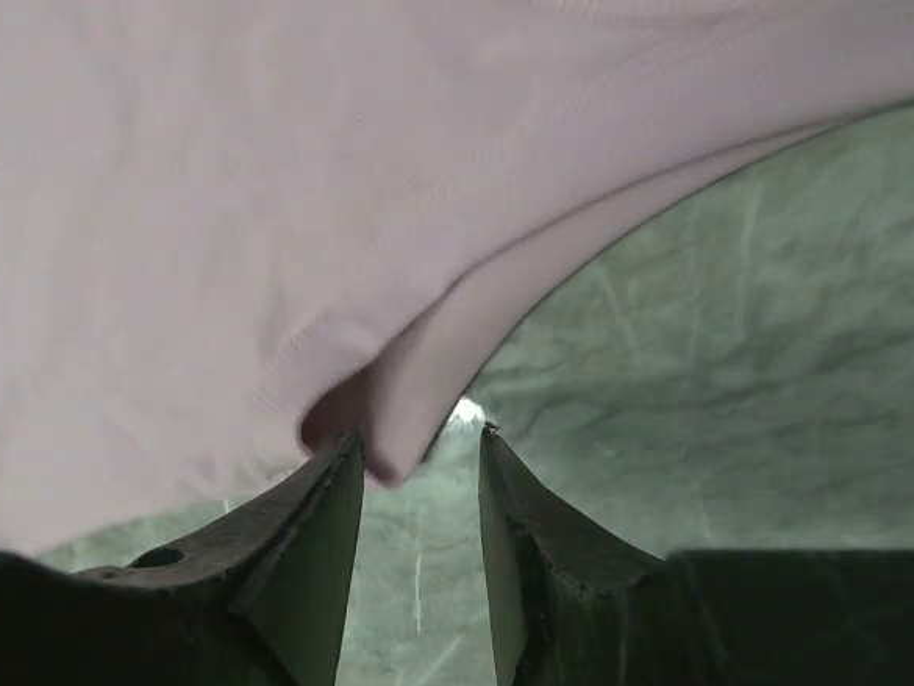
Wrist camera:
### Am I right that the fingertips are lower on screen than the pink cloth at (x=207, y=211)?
yes

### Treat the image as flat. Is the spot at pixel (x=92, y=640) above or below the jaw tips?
below

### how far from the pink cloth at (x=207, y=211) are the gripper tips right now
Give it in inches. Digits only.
4.0

